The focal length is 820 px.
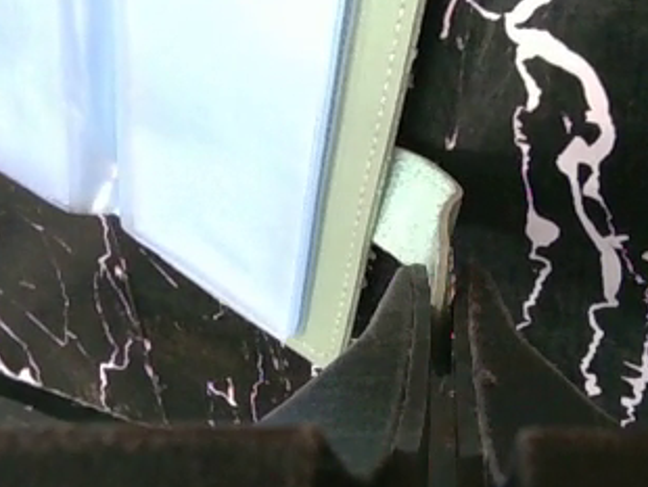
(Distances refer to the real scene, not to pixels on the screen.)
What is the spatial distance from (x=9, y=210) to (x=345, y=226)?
136mm

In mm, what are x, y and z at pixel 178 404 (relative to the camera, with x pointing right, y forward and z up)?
(-44, 269, -49)

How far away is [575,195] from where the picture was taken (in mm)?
152

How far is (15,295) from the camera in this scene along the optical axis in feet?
0.954

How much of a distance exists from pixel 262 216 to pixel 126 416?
13.4 cm

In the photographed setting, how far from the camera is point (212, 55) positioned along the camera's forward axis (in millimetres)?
171

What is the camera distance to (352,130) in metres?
0.160

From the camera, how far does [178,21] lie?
172 millimetres

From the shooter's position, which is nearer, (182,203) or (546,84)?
(546,84)

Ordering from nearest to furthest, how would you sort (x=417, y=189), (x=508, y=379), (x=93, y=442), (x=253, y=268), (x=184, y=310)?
(x=93, y=442) → (x=508, y=379) → (x=417, y=189) → (x=253, y=268) → (x=184, y=310)

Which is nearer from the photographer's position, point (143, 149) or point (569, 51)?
point (569, 51)

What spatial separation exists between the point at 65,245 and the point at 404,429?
0.198 metres

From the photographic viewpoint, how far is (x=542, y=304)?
169mm

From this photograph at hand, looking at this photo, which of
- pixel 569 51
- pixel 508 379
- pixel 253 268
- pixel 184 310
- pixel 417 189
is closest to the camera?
pixel 508 379

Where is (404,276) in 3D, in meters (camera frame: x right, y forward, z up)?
(0.014, 0.140, -0.006)

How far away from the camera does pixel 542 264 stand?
6.45 inches

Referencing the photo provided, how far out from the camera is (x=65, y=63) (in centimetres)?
19.8

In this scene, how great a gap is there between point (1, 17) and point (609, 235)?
0.151 metres

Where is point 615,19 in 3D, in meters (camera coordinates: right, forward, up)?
(0.049, 0.130, 0.038)

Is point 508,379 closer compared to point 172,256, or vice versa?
point 508,379

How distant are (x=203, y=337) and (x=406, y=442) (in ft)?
0.564

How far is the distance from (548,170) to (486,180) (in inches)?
0.55

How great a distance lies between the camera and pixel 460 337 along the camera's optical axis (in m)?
0.110
